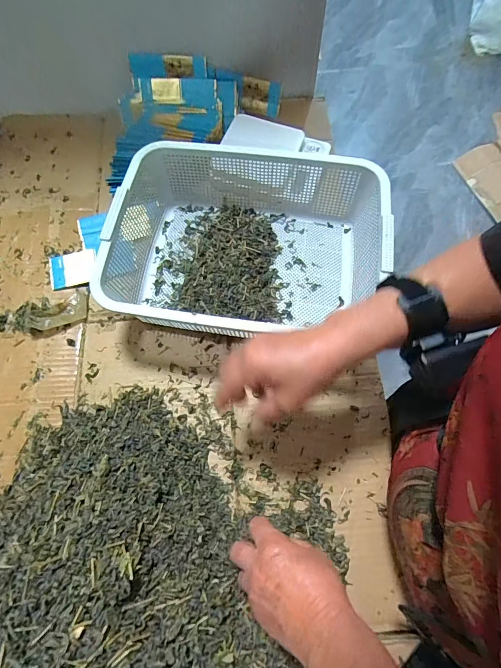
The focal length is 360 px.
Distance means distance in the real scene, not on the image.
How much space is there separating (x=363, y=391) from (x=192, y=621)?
31.2 cm

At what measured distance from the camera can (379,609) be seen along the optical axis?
0.393 m

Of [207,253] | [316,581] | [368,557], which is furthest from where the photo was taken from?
[207,253]

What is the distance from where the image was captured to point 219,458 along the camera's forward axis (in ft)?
1.494

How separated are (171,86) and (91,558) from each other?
68.0 centimetres

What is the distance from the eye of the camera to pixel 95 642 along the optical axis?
286 mm

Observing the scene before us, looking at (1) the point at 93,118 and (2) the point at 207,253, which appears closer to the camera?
(2) the point at 207,253

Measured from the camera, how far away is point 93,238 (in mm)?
574

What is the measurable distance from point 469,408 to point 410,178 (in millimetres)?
1696

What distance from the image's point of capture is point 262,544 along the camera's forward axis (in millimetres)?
353

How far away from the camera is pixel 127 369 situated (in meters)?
0.501

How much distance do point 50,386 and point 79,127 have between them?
1.594 ft

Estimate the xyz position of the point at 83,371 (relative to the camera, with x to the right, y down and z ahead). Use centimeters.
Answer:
(-23.1, 5.2, 50.3)

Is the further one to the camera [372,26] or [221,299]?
[372,26]

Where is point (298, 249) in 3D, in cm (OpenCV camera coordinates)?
(7.2, -12.7, 55.1)

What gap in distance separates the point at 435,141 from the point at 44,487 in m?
2.022

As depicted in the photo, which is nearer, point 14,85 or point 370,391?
point 370,391

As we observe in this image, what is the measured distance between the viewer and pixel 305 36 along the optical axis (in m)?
0.893

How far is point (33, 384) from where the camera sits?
494 mm

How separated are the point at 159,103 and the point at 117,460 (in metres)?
0.572

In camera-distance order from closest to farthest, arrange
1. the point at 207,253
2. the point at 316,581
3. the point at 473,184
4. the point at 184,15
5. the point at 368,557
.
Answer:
1. the point at 316,581
2. the point at 368,557
3. the point at 207,253
4. the point at 184,15
5. the point at 473,184

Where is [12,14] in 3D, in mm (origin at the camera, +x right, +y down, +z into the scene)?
(-365, -489, 557)

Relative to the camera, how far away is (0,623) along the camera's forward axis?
0.312 meters
